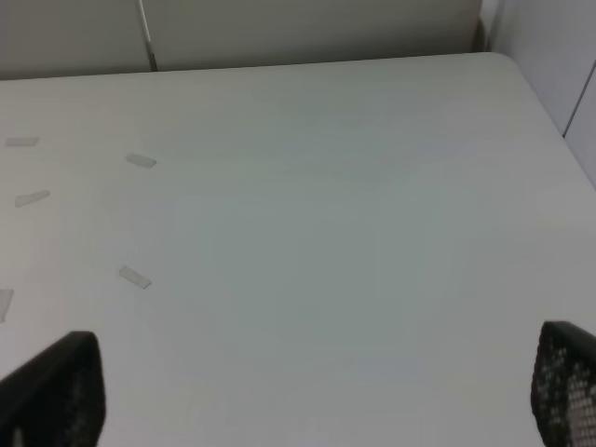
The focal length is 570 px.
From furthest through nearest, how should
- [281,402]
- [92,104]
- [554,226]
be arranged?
[92,104] > [554,226] > [281,402]

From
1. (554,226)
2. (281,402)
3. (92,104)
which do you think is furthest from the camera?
(92,104)

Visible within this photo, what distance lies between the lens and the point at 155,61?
0.716m

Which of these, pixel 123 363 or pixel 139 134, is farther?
pixel 139 134

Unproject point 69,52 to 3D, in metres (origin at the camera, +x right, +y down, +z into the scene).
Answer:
(-0.280, -0.209, 0.697)

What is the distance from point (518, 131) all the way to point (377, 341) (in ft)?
0.983

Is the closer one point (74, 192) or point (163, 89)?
point (74, 192)

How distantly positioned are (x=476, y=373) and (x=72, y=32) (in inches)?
23.10

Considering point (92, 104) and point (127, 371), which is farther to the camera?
point (92, 104)

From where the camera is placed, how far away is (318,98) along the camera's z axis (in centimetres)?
63.6

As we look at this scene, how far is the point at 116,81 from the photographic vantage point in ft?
2.204

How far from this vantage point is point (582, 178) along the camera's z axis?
53.8 cm

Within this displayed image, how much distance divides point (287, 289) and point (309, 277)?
22 millimetres

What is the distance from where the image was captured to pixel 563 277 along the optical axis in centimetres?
45.6

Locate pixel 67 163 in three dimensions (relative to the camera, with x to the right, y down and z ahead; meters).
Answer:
(-0.228, -0.060, 0.562)

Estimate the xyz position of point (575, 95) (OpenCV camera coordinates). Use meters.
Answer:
(0.270, -0.127, 0.562)

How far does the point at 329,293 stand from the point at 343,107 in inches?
10.02

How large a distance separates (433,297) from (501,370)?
73 mm

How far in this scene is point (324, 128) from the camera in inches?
23.55

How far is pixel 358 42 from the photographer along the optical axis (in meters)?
0.718

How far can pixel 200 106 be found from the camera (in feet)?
2.062

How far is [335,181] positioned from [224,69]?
24.2cm

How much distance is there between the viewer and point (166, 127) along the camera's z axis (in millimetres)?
602
